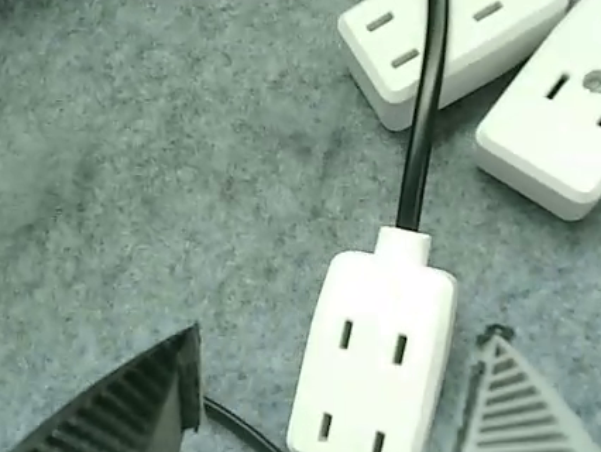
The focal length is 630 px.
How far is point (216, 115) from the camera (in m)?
0.19
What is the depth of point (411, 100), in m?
0.15
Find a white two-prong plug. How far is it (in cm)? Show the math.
Pixel: (384, 314)
Endpoints: (307, 339), (443, 371)
Apparent span = sqrt((443 - 307)^2 + (371 - 339)^2) = 140 px
Real span: about 3.0 cm
Distance = focal length * real span / apparent span = 630 * 3.0 / 140 = 13.5 cm
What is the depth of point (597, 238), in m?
0.15
